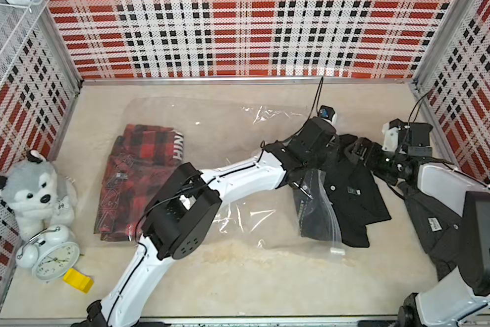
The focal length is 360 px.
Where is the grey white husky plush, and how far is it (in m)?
(40, 198), 0.782 m
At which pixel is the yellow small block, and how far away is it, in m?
(76, 279), 0.815 m
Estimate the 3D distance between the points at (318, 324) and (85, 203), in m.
0.635
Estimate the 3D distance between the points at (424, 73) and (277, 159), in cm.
80.3
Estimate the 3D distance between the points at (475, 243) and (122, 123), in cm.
93.3
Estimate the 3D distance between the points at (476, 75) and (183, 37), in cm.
86.2
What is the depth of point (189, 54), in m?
1.220
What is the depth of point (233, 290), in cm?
81.7
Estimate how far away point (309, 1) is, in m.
1.062
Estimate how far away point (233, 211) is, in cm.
88.8
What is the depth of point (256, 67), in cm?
127.8
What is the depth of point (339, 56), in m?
1.240
